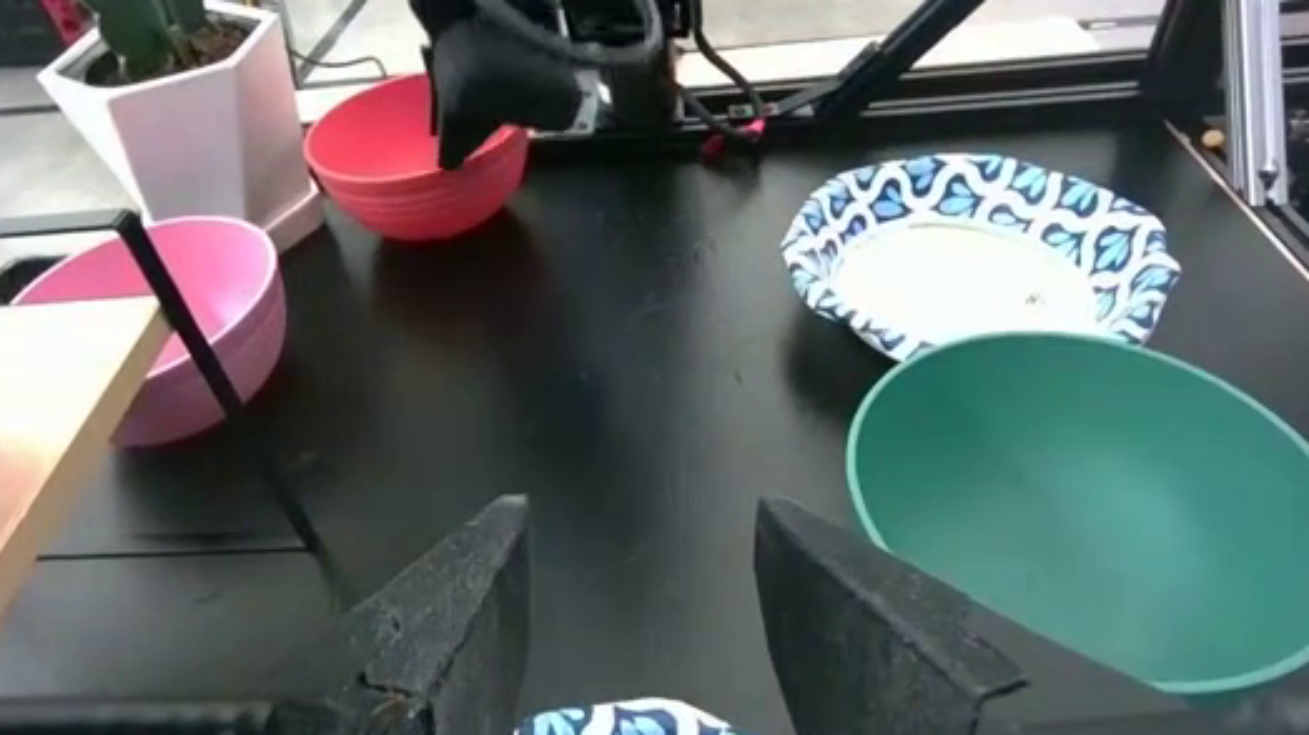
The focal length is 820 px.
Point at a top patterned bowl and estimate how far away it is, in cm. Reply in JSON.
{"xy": [956, 244], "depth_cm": 47.7}
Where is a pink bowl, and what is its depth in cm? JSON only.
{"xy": [216, 252], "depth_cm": 48.0}
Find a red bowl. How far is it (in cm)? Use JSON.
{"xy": [410, 201], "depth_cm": 50.9}
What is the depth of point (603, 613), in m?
0.344
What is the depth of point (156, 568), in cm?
39.2
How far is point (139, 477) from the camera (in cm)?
43.7
